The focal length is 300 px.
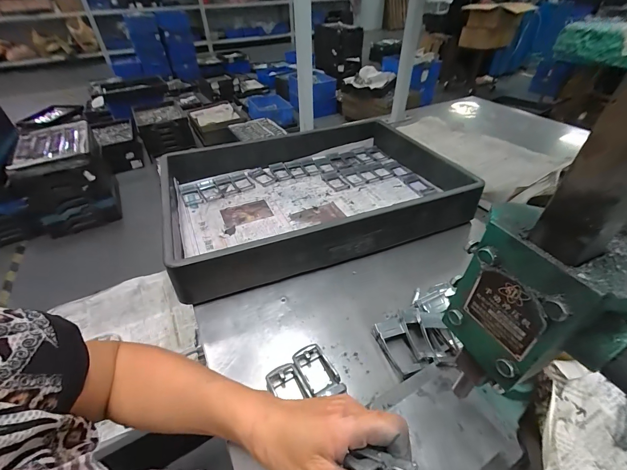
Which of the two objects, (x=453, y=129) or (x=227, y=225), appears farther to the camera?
(x=453, y=129)

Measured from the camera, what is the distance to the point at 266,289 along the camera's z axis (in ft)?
1.474

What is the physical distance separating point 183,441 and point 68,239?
1.670m

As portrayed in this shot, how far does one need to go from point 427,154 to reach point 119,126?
7.798 ft

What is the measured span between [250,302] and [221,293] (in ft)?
0.140

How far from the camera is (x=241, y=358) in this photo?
1.199 ft

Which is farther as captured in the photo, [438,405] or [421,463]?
[438,405]

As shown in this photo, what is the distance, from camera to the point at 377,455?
196mm

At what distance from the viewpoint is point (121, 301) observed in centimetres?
67.7

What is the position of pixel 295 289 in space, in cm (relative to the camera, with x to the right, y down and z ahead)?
(-2.8, 8.2, 44.9)

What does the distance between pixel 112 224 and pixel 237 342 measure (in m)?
1.858

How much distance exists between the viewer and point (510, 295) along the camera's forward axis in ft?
0.512

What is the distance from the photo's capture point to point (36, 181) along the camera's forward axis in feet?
4.754

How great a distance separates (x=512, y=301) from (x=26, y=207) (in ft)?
6.660

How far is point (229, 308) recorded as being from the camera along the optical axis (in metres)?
0.421

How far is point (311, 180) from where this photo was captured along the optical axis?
68.2cm

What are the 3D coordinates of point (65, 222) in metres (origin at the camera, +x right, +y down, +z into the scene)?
(-1.350, -0.069, 1.623)

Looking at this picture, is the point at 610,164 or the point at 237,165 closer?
the point at 610,164

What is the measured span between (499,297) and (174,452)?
26.26 inches

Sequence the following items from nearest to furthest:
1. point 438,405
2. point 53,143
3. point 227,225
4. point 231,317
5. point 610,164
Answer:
1. point 610,164
2. point 438,405
3. point 231,317
4. point 227,225
5. point 53,143

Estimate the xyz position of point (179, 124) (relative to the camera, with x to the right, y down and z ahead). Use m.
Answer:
(-0.973, -0.802, 2.161)

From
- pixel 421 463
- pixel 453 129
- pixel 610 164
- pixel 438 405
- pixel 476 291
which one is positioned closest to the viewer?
pixel 610 164

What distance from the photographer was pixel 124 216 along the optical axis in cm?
188.7
